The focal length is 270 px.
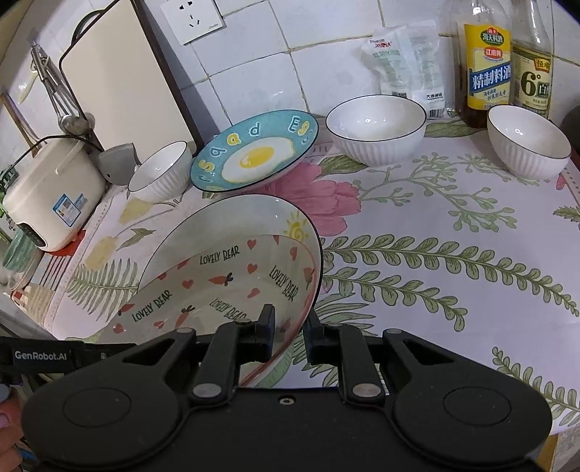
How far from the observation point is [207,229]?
11.52 inches

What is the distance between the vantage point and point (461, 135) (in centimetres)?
29.0

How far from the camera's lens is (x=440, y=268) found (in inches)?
8.03

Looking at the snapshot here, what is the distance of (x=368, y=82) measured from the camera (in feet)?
1.14

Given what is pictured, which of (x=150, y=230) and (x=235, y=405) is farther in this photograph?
(x=150, y=230)

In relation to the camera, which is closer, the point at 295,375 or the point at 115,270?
the point at 295,375

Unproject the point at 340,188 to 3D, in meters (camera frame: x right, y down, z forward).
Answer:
(0.062, -0.072, 0.297)

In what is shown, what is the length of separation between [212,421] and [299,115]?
0.41m

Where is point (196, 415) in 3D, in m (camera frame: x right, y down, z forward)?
(-0.019, 0.035, 0.048)

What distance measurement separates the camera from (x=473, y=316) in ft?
0.56

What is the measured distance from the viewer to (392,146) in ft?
0.78

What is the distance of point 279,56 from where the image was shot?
0.34 meters

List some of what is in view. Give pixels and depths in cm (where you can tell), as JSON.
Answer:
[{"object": "rice cooker", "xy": [47, 189]}, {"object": "floral tablecloth", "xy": [452, 254], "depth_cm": 20.7}, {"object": "white packet", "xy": [409, 61], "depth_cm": 27.0}, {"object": "cutting board", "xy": [120, 80], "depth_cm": 35.7}]

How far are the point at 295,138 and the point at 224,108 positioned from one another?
169 mm

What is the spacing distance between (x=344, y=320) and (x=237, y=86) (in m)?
0.41

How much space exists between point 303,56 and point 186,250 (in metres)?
0.33

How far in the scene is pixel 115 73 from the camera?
0.35 meters

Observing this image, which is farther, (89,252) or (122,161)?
(122,161)
